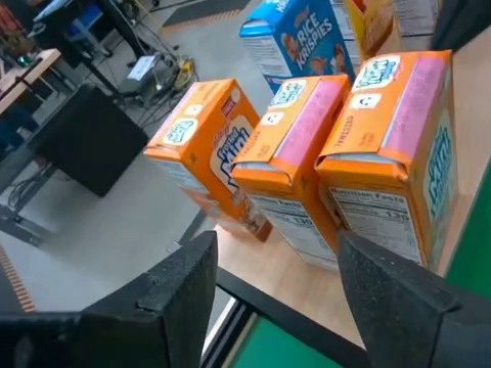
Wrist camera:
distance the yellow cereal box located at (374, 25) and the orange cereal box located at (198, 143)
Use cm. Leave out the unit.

25.2

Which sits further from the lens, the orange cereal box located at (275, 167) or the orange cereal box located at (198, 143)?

orange cereal box located at (198, 143)

